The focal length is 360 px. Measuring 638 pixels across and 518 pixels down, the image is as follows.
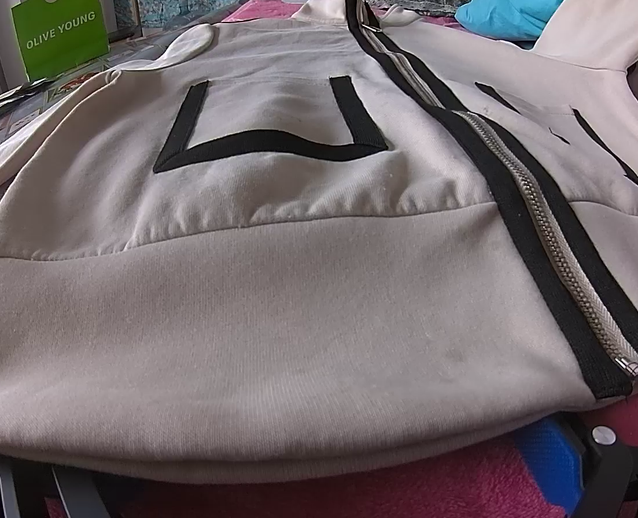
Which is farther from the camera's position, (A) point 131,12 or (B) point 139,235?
(A) point 131,12

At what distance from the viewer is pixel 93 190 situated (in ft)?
0.380

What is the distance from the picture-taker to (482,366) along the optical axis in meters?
0.069

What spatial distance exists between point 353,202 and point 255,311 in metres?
0.040

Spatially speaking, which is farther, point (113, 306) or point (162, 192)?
point (162, 192)

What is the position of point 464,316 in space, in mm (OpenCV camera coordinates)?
(34, 14, 78)

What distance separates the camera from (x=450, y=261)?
8.7 cm

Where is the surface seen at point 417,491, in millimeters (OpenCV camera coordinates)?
(22, 53, 66)

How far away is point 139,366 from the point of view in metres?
0.068

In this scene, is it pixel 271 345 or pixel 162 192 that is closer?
pixel 271 345

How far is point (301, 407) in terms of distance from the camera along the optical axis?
2.40 inches

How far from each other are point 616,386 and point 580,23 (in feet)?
1.110

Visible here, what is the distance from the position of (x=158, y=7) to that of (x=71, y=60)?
1361 millimetres

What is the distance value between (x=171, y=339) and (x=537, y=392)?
80 mm

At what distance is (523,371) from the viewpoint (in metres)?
0.066

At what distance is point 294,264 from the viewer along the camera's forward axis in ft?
0.273

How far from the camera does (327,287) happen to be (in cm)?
8.1

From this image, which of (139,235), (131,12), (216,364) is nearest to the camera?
(216,364)

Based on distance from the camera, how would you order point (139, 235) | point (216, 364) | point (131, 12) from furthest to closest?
1. point (131, 12)
2. point (139, 235)
3. point (216, 364)

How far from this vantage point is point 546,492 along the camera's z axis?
56 millimetres

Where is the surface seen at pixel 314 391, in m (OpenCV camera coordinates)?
(-0.001, 0.025, 0.064)

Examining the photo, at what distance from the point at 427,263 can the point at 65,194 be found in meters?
0.135

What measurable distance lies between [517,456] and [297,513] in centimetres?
5.5
